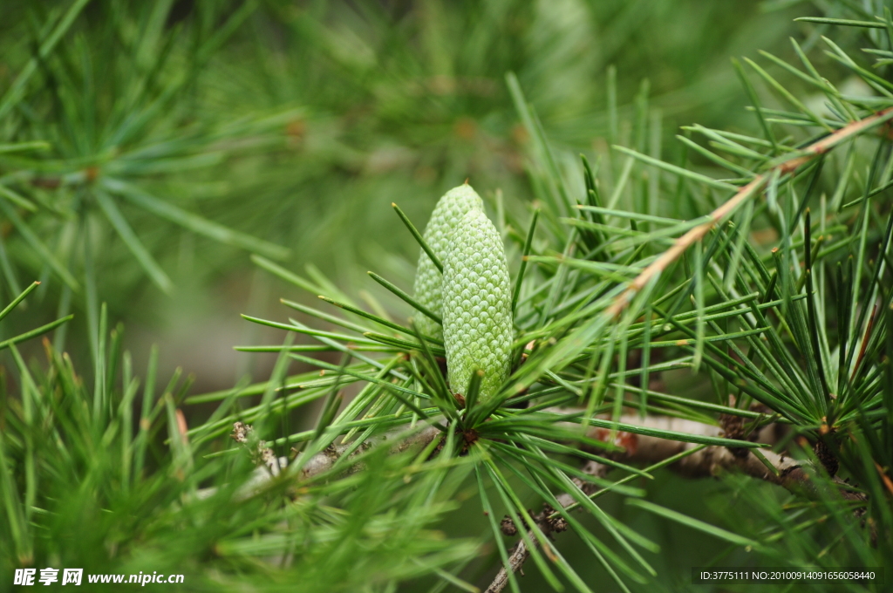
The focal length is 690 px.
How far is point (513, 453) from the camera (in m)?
0.123
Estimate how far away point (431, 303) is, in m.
0.140
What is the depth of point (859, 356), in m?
0.127
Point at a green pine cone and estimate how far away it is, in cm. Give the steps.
Location: (477, 306)
Opposite edges: (475, 210), (480, 399)
Size in the image = sqrt((480 - 475)^2 + (399 - 210)^2) = 189 px
Real size ≈ 3.4 cm
Distance = focal length * real size / size in the image = 690 * 3.4 / 189 = 12.4 cm
